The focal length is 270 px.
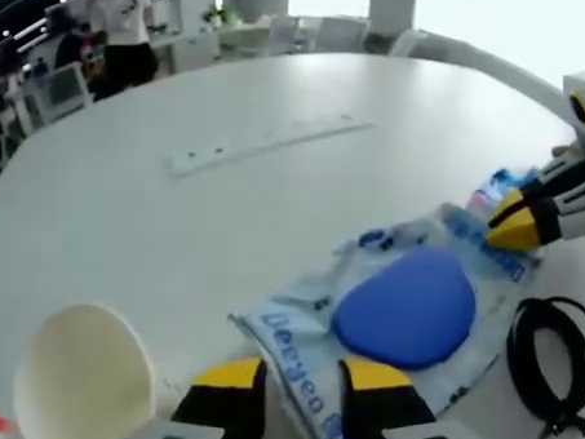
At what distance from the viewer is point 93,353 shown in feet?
0.24

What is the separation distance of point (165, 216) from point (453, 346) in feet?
0.82

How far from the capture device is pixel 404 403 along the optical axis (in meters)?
0.07

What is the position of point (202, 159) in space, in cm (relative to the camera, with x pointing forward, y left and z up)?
(30.3, 10.5, 7.1)

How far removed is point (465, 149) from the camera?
0.35 m

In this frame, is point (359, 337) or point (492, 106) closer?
point (359, 337)

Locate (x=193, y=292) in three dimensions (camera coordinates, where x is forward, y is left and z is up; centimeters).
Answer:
(17.6, 6.9, -4.9)

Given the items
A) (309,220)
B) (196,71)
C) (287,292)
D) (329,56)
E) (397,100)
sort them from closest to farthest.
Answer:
1. (287,292)
2. (309,220)
3. (397,100)
4. (196,71)
5. (329,56)

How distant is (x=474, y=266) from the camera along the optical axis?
0.592 ft

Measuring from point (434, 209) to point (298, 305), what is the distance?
6.37 inches

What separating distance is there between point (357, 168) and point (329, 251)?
124mm

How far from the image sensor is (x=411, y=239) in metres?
0.20

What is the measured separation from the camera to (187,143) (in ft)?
1.10

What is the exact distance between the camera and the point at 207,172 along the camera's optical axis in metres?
0.28

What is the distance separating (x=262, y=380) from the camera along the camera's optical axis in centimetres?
9.2

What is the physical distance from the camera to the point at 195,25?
3.88 meters

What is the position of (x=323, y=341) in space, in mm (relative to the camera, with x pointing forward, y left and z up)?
(140, -17, -67)

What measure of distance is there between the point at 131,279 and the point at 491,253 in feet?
0.95

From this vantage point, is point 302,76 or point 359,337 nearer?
point 359,337

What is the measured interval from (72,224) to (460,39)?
2.73 metres

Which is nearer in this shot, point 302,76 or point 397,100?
point 397,100

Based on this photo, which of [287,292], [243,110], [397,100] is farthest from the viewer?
[397,100]

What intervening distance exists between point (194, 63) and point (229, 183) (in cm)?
279.2
